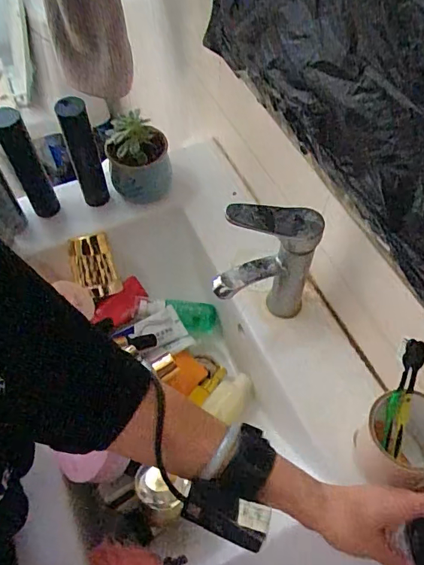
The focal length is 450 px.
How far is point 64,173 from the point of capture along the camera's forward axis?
0.677 meters

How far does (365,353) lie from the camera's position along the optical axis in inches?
23.45

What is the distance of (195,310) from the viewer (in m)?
0.714

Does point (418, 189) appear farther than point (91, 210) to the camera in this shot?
No

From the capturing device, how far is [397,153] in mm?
381

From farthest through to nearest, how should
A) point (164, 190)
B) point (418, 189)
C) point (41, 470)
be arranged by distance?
point (164, 190) → point (41, 470) → point (418, 189)

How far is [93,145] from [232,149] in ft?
0.732

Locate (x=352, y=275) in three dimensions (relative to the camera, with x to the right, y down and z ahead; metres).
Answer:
(0.182, -0.010, 0.585)

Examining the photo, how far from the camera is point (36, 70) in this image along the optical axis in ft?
4.056

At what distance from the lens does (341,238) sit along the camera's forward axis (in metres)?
0.574

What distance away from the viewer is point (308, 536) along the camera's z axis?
0.481m

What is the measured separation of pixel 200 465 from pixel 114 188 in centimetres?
45.0

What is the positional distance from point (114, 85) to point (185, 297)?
0.393m

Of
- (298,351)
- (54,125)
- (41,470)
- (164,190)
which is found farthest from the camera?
(54,125)

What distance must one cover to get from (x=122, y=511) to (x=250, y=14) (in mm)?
591

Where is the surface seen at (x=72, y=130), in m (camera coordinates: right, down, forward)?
(-0.198, -0.216, 0.641)

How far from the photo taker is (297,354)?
1.967ft

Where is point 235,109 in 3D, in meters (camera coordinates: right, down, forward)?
(0.034, -0.254, 0.665)

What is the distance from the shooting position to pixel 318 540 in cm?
47.8

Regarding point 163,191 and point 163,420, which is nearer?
point 163,420

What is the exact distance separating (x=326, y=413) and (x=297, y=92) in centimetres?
39.5

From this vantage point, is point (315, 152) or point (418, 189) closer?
point (418, 189)

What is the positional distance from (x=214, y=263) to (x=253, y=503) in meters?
0.401
